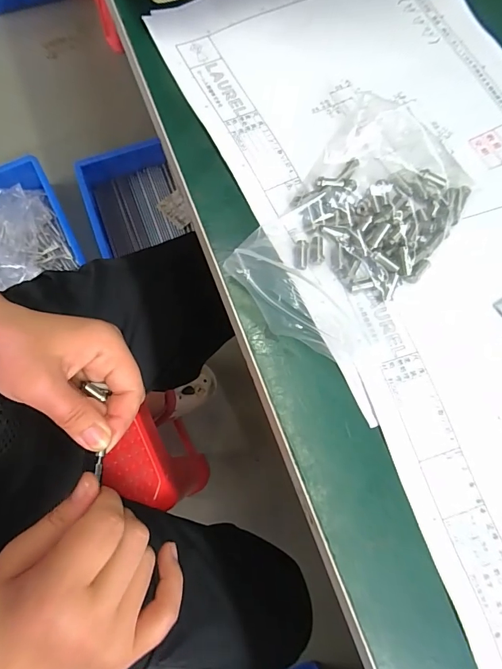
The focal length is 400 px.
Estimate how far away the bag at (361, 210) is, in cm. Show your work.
Endpoints: (434, 135), (270, 331)
Physical size ≈ 14.0 cm
Size in pixels = √((434 − 270)² + (331 − 135)²) = 256 px
Depth = focal length × physical size ÷ size in pixels = 400 × 14.0 ÷ 256 = 21.9 cm
